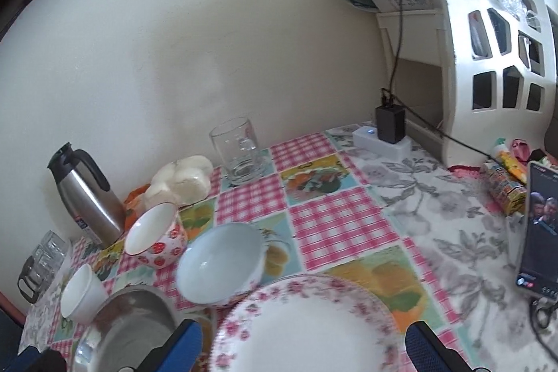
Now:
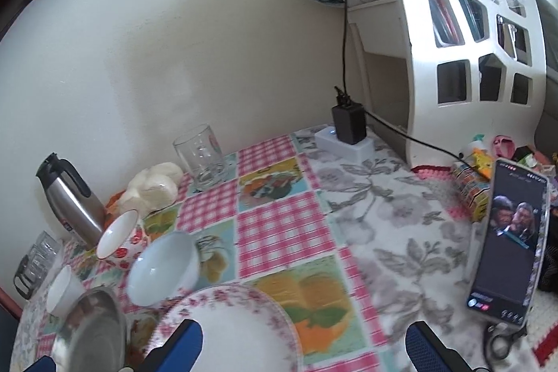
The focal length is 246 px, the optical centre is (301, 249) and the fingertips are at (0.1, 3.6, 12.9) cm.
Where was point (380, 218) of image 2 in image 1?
[431, 211]
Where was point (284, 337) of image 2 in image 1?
[373, 322]
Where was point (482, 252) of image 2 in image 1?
[526, 239]
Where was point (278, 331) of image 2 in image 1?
[365, 317]
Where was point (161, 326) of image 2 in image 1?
[226, 324]
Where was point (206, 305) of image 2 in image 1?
[278, 299]
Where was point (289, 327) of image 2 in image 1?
[382, 311]
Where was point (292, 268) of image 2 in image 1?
[361, 258]
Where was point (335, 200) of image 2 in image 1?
[387, 195]
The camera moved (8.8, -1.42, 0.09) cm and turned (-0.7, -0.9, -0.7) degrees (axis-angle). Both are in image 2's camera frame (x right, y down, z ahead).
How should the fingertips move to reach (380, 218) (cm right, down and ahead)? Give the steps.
Match in image 1: (431, 211)
Lens distortion: too large to triangulate
Estimated depth ~ 30.9 cm
Right of the camera ~ 10.3 cm
Down from the camera ~ -4.1 cm
From the fingertips = (right, down, depth) - fingertips = (10.3, -4.1, 30.9) - (0.1, 3.6, 12.9) = (10.2, -7.7, 18.0) cm
If I closed now, would that point be between the fingertips? no
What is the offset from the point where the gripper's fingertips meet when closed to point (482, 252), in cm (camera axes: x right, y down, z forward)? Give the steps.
Match in image 1: (526, 239)
Lens distortion: too large to triangulate
Estimated depth ~ 18.9 cm
Right of the camera ~ 17.4 cm
Down from the camera ~ 0.3 cm
From the fingertips = (right, down, depth) - fingertips = (17.4, 0.3, 18.9) - (0.1, 3.6, 12.9) = (17.3, -3.3, 6.0) cm
If I closed now, would that point be between the fingertips? no
